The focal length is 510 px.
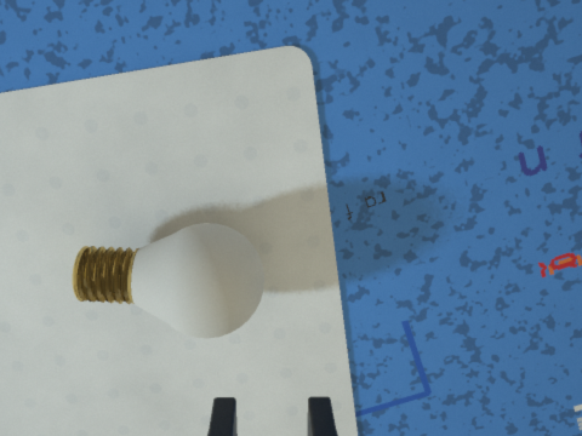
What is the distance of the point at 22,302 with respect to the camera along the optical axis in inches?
10.24

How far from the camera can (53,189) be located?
9.60 inches

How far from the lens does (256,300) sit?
0.222 meters

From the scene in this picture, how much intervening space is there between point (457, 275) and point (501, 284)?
0.074ft

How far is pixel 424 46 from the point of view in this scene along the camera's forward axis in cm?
23.1

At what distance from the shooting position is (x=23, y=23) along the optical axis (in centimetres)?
22.4

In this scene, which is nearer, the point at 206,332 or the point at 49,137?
the point at 206,332

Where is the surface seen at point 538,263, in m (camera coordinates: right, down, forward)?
(0.123, 0.023, 0.262)

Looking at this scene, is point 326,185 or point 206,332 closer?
point 206,332

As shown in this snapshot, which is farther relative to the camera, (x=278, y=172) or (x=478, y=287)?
(x=478, y=287)

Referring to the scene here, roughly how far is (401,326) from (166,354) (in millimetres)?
125

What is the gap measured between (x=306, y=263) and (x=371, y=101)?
0.084 meters

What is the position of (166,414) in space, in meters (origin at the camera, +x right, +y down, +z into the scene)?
(-0.069, 0.109, 0.281)

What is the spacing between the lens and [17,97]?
231mm

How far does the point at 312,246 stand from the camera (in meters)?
0.255

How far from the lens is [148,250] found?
0.221m

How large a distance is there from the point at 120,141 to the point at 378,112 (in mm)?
121

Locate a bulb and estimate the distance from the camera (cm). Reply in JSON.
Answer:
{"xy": [178, 279], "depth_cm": 20.7}
